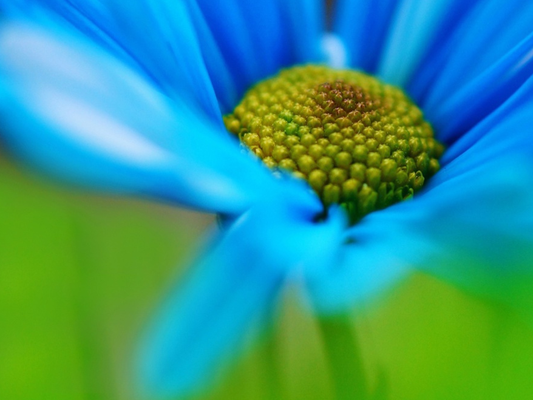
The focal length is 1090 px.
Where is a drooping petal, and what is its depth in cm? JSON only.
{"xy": [497, 250], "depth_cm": 7.3}
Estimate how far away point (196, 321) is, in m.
0.068
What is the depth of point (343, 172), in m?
0.107
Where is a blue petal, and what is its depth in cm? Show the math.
Location: (228, 297)
Opposite edges: (145, 392), (308, 210)
Span in the image = √((308 − 145)² + (392 − 210)²) = 244 px
True span ≈ 1.6 cm
Depth = focal length × true span / span in the image = 1090 × 1.6 / 244 = 7.1 cm
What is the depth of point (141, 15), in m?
0.080
